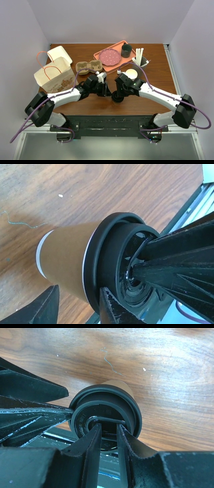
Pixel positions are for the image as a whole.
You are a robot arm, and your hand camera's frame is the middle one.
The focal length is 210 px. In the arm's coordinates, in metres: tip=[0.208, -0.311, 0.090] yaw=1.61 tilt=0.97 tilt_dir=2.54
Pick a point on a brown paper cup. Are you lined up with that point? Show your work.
Brown paper cup: pixel (68, 261)
Spot straight below the gripper: (24, 273)
Error right in the picture ~ 0.007 m
Error up in the picture ~ 0.019 m
Picture right, in the arm's axes = (cos(yaw), sin(yaw)) = (cos(1.61), sin(1.61)) = (-0.039, 0.999)
Picture up, in the arm's axes = (-sin(yaw), cos(yaw)) = (-0.999, -0.039)
Move = error right * picture right + error up * picture up = 0.007 * (-0.039, 0.999) + 0.019 * (-0.999, -0.039) = (-0.019, 0.006) m
Goal = tip + move = (0.208, -0.311) + (-0.019, 0.006) = (0.189, -0.305) m
Length of the move = sqrt((-0.019)**2 + 0.006**2) = 0.01992 m
Lined up (within 0.02 m)? 0.01992 < 0.02, so yes
